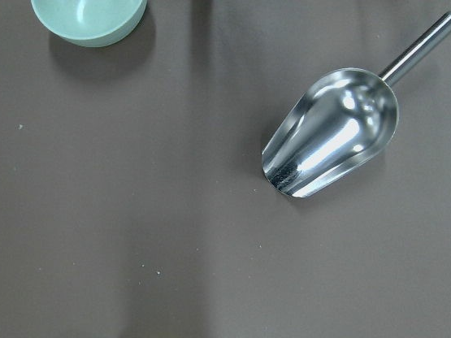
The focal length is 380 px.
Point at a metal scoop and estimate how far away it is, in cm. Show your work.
Pixel: (344, 121)
Edges: (344, 69), (390, 138)
Size in the image = √((390 - 344)² + (138 - 69)²) = 83 px
Actual size ≈ 8.6 cm
Depth = focal length · actual size / size in the image = 380 · 8.6 / 83 = 39.4 cm
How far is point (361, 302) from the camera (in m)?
0.40
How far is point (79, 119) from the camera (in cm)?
45.8
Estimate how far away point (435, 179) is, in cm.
40.9
